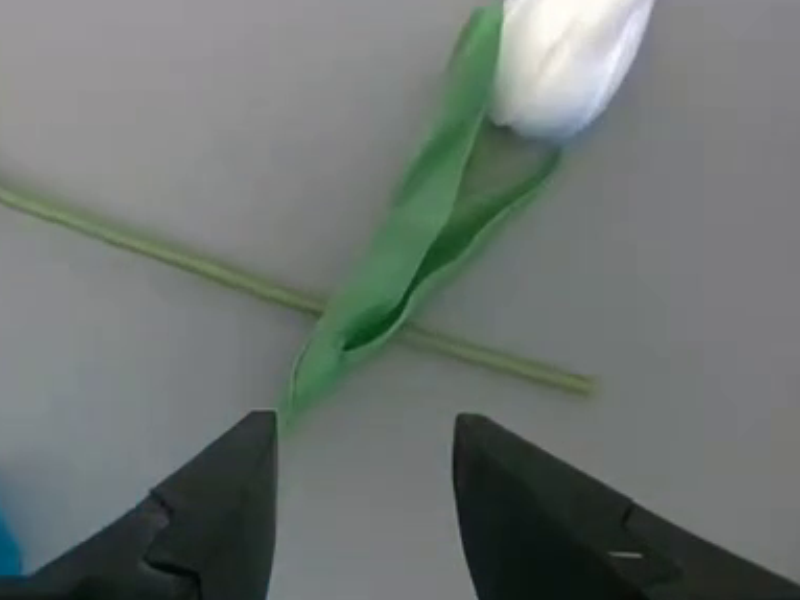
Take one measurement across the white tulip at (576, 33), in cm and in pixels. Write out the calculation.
Real size ≈ 2.8 cm
Endpoints: (504, 16), (638, 49)
Size in pixels = √((638 − 504)² + (49 − 16)²) = 138 px
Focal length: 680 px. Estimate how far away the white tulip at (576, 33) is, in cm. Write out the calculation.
Distance from the camera = focal length × real size ÷ size in pixels = 680 × 2.8 ÷ 138 = 13.8 cm
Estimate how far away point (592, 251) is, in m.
0.17
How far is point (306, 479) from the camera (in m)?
0.20
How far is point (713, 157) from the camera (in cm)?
15.9
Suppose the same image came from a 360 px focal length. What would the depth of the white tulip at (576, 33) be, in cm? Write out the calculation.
Distance from the camera = focal length × real size ÷ size in pixels = 360 × 2.8 ÷ 138 = 7.3 cm
